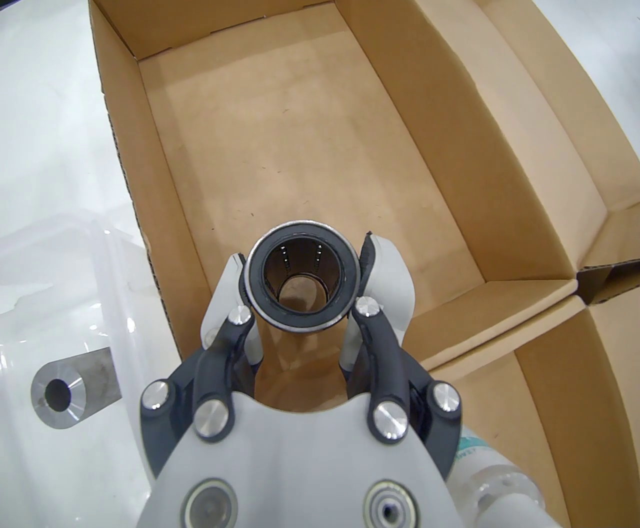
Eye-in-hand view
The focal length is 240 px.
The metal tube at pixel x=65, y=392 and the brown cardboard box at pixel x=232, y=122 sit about 8.6 in from each other.
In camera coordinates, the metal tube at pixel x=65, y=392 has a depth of 4.9 in.
